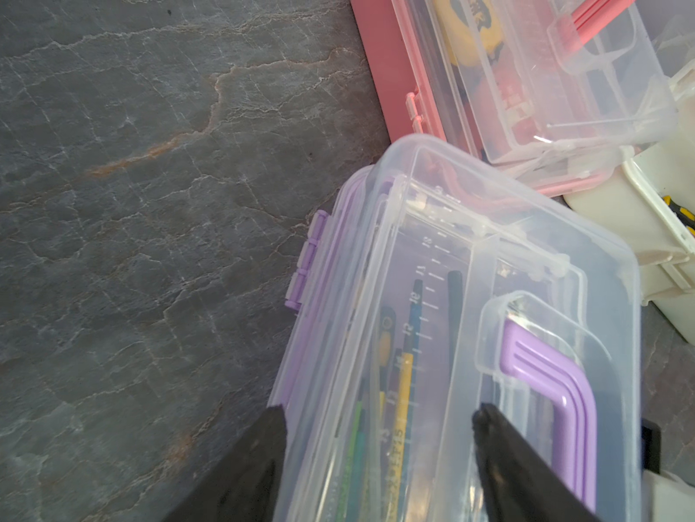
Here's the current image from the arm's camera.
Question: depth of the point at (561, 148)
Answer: 165 millimeters

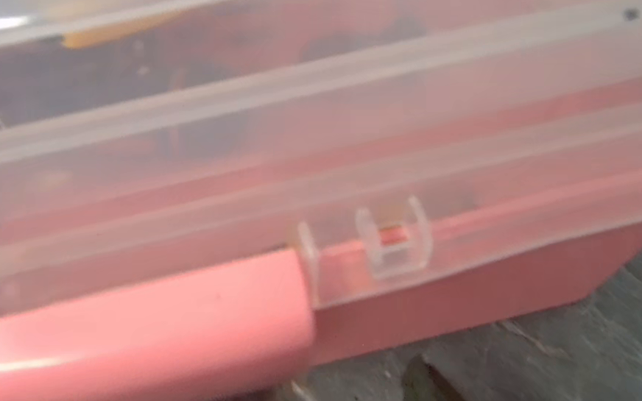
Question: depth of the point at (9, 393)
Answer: 64 millimeters

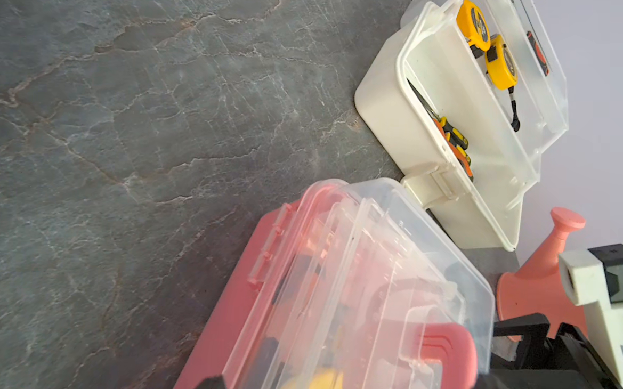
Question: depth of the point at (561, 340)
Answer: 253 millimeters

